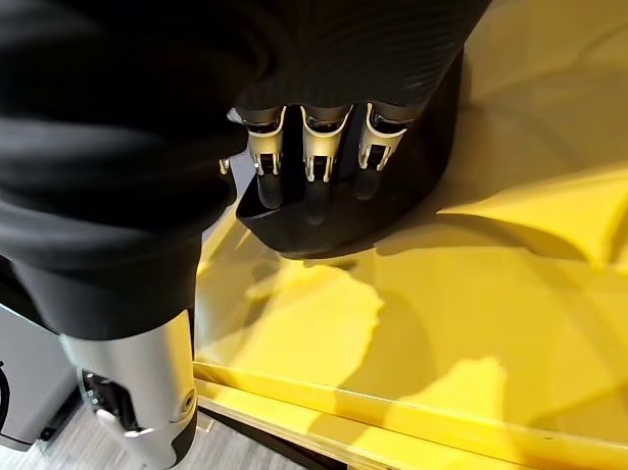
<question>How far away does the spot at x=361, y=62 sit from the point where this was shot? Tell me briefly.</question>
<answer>7 centimetres, roughly.</answer>
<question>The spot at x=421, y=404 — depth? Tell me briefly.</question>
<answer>Estimated at 12 centimetres.</answer>
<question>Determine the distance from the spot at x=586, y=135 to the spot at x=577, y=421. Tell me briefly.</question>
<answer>About 13 centimetres, straight-line.</answer>
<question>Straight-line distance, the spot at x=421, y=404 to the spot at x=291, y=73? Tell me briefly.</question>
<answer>12 centimetres</answer>
